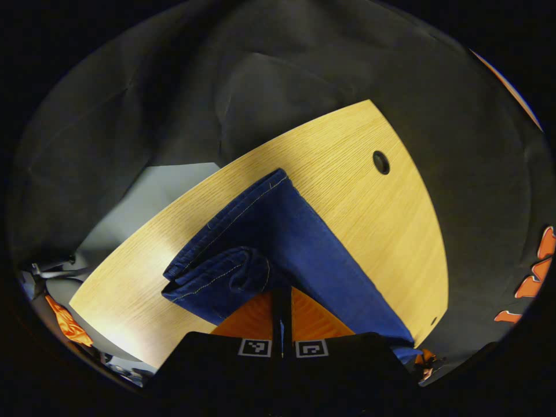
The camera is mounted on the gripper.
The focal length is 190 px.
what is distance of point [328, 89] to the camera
475 mm from the camera.
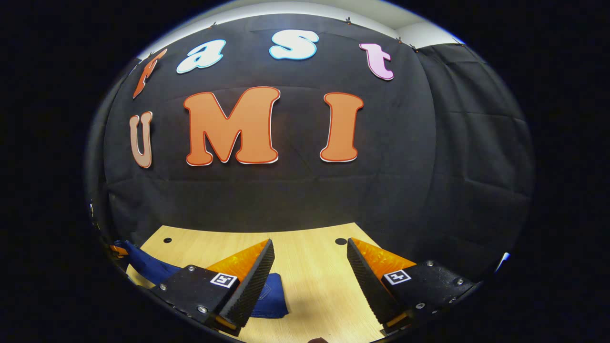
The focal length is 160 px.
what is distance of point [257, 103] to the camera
374 mm from the camera.
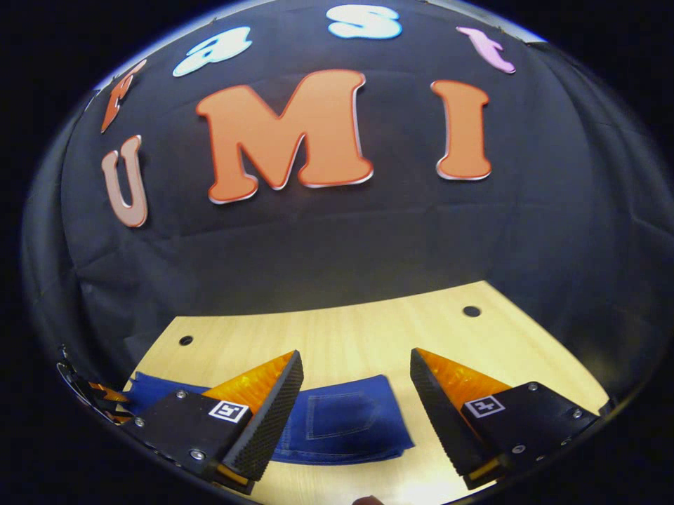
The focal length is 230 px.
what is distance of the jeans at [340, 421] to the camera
242 mm from the camera.
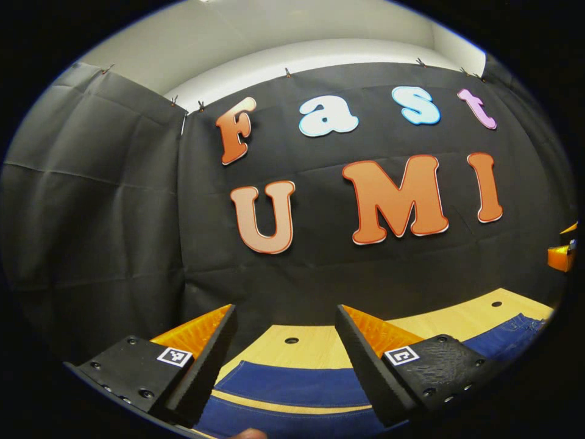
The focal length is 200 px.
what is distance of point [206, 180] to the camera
992 mm from the camera.
